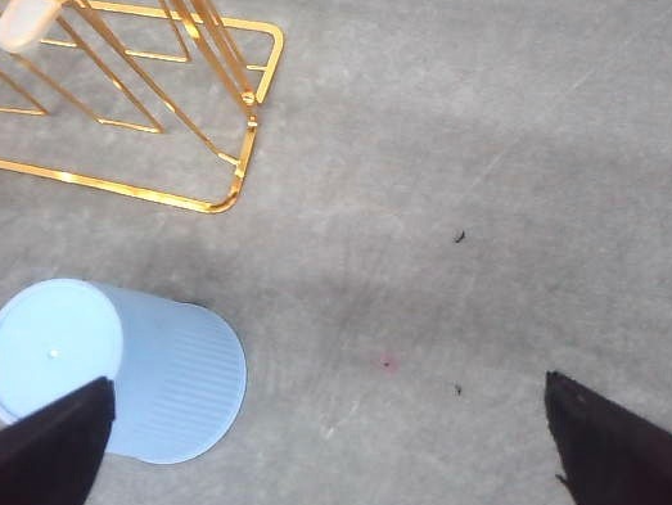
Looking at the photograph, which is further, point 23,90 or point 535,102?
point 23,90

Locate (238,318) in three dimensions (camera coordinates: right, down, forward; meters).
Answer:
(-0.054, 0.036, 0.319)

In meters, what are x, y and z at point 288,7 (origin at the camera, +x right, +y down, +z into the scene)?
(-0.031, -0.159, 0.377)

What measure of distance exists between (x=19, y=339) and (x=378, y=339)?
0.543 ft

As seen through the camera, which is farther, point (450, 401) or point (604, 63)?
point (604, 63)

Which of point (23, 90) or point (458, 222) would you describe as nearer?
point (458, 222)

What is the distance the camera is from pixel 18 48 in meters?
0.213

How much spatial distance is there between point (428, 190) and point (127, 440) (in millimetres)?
241

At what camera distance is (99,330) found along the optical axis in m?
0.213

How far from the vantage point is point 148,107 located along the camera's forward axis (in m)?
0.368

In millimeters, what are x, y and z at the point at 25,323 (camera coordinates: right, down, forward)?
(-117, 27, 218)

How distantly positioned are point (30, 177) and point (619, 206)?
0.347 meters

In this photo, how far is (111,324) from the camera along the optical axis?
0.212 metres

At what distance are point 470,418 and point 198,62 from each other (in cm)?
27.1

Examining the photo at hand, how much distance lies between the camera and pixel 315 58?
363mm

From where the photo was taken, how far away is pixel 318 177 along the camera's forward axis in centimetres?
33.7

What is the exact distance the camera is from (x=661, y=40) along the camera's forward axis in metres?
0.332

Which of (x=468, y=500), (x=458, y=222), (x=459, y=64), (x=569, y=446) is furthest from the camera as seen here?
(x=459, y=64)

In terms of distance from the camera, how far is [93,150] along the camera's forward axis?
365 millimetres

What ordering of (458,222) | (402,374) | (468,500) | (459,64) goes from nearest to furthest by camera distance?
(468,500)
(402,374)
(458,222)
(459,64)

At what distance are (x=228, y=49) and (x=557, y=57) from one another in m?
0.187

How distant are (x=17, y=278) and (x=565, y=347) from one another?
1.016 feet

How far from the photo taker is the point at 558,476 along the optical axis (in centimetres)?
10.6
